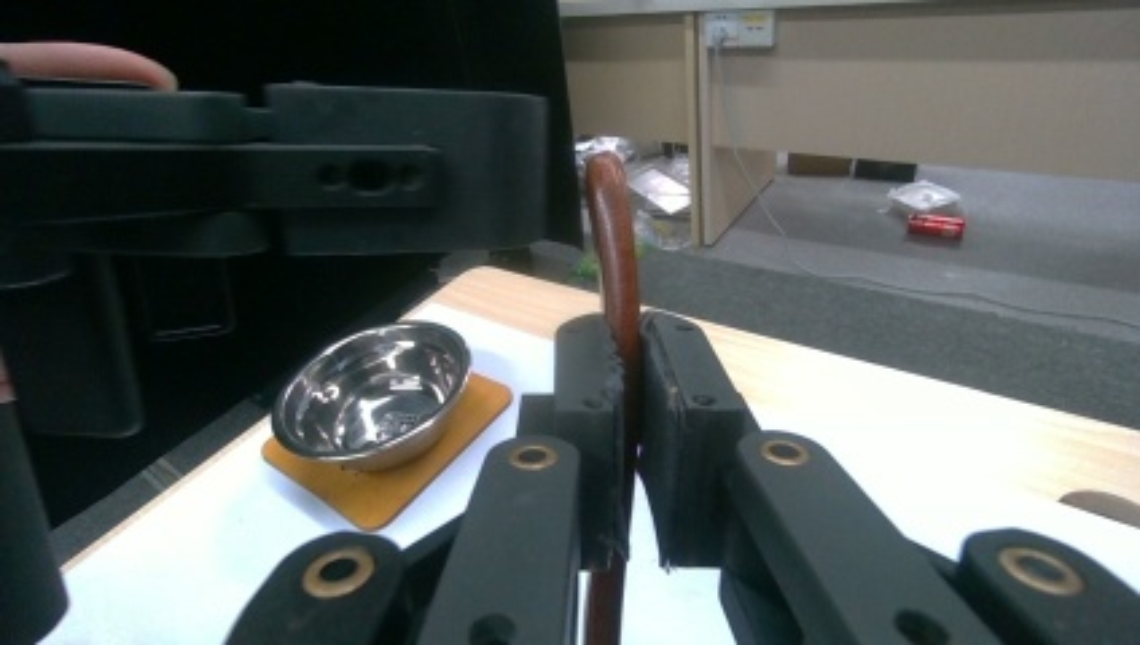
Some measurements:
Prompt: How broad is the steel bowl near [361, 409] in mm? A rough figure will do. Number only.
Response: 127

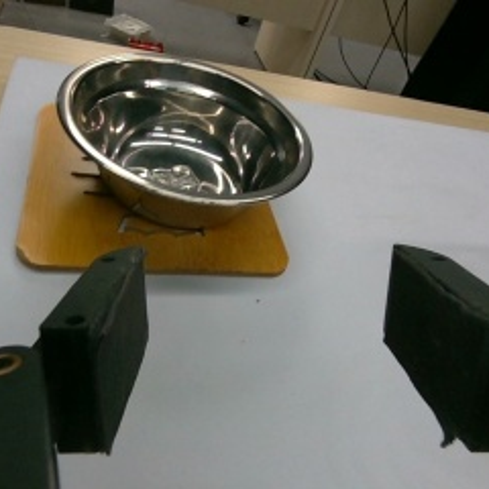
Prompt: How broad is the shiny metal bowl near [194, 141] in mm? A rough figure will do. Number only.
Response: 125

